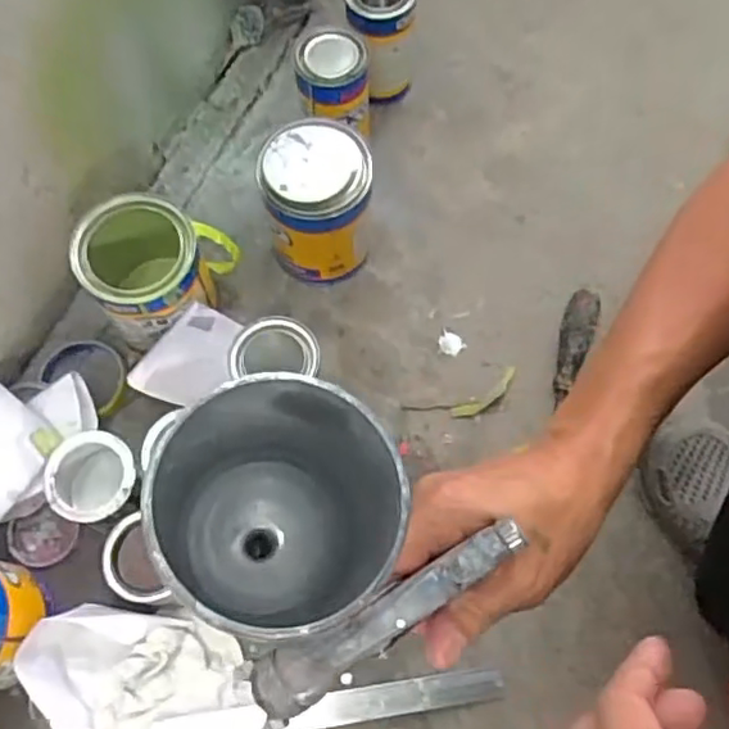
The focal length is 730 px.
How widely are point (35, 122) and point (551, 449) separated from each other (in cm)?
50.9

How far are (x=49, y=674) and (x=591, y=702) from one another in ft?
1.479

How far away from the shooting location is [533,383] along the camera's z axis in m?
0.726

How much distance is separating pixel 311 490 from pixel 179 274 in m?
0.370

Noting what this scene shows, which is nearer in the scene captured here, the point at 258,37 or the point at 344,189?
the point at 344,189

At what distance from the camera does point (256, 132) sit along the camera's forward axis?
825 mm

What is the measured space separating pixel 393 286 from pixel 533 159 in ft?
0.724

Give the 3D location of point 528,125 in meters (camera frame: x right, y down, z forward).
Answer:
(0.186, -0.272, 0.834)

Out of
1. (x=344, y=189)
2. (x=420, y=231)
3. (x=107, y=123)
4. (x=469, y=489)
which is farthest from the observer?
(x=420, y=231)

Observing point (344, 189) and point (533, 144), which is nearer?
point (344, 189)

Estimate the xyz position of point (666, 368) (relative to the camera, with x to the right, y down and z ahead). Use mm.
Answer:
(152, 2, 369)

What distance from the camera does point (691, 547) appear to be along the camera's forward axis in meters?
0.667

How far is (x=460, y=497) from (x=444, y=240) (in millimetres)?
491

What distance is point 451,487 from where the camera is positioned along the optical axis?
34.6 cm

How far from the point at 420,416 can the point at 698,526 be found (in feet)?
0.887

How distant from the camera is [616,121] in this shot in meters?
0.804

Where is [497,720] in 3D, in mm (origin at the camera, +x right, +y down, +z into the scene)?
(113, 303, 621)

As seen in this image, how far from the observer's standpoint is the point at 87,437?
625mm

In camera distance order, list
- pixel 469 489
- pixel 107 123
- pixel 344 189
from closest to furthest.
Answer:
pixel 469 489 → pixel 344 189 → pixel 107 123

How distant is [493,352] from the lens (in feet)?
2.424

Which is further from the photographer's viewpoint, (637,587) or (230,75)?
(230,75)

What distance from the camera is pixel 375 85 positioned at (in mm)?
807

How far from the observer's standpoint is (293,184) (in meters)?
0.634
